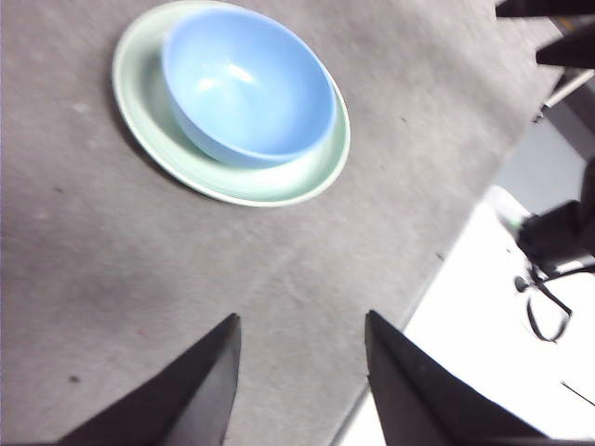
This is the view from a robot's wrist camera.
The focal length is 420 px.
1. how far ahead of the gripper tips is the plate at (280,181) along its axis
That'd be 25.4 centimeters.
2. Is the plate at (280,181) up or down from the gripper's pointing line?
The gripper should go down.
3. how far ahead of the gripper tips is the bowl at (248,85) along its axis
That'd be 30.4 centimeters.
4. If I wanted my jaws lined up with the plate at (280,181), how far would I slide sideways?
2.2 centimeters to the left, approximately.
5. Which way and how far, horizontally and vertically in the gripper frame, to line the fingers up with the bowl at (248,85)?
Go 5.2 centimeters to the left and 5.4 centimeters up.
